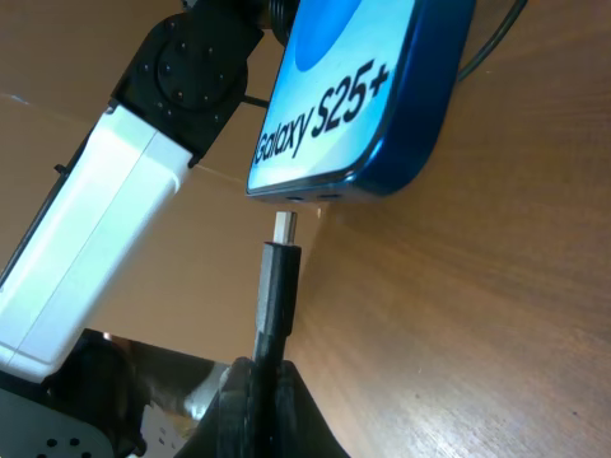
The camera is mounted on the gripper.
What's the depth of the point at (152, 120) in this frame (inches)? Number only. 8.7
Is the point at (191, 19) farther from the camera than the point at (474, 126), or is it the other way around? point at (474, 126)
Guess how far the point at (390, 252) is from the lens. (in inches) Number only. 25.3
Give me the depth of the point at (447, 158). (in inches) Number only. 23.1
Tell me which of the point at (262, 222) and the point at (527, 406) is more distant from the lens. point at (262, 222)
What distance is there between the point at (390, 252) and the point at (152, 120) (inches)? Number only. 18.9
